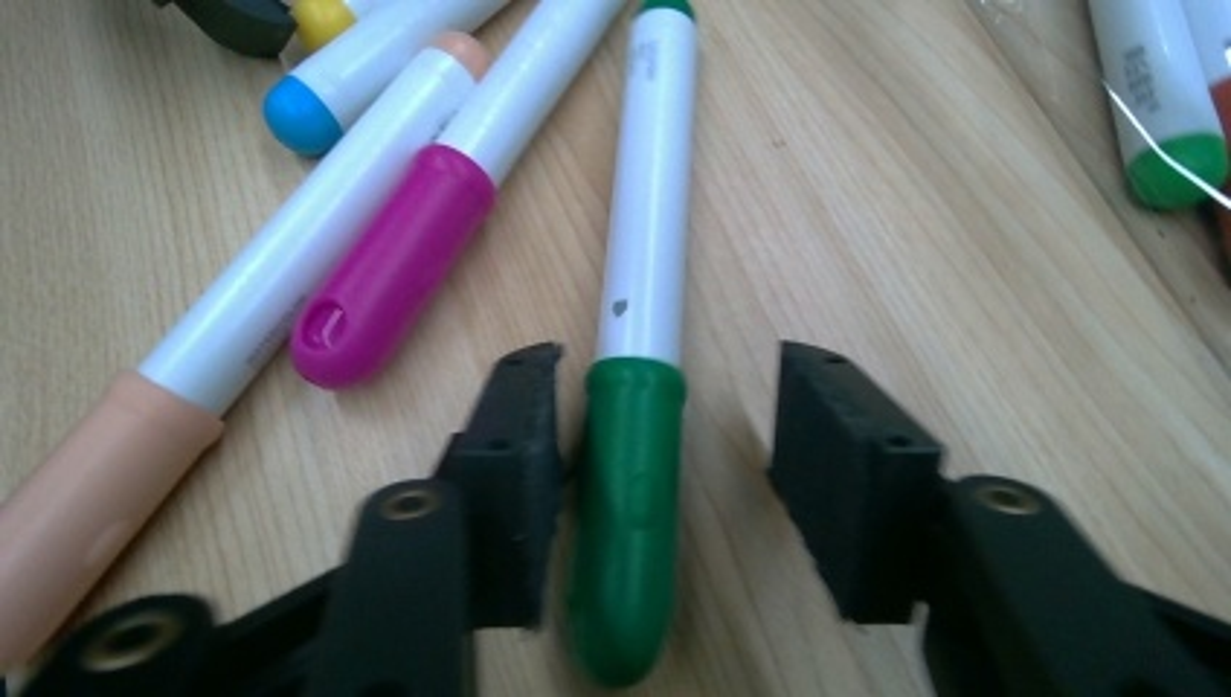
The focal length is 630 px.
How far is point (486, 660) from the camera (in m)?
0.10
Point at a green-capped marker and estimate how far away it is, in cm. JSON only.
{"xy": [622, 585], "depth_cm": 8.7}
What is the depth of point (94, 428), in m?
0.10
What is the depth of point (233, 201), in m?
0.13
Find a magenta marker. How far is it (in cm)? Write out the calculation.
Location: (361, 312)
Edge pixels: (415, 158), (490, 208)
Size in pixels = √((490 - 415)² + (208 - 158)²) = 90 px
Real size ≈ 1.6 cm
Depth = focal length × real size / size in pixels = 630 × 1.6 / 90 = 11.2 cm
